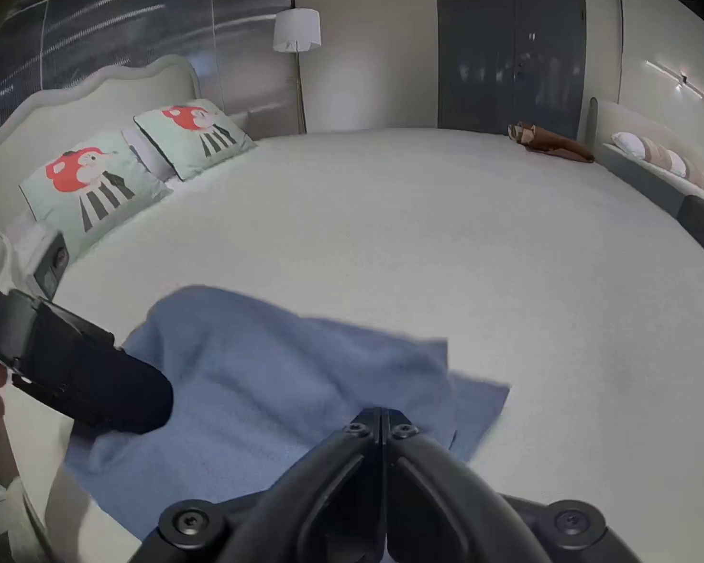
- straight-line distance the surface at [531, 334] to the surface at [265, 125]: 2.474 m
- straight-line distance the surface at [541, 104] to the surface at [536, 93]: 0.122 m
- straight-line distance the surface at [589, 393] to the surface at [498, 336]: 0.082 m
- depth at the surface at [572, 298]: 0.196 m
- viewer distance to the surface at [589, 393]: 0.124 m
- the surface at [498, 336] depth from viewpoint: 0.178 m
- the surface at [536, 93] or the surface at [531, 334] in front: the surface at [531, 334]
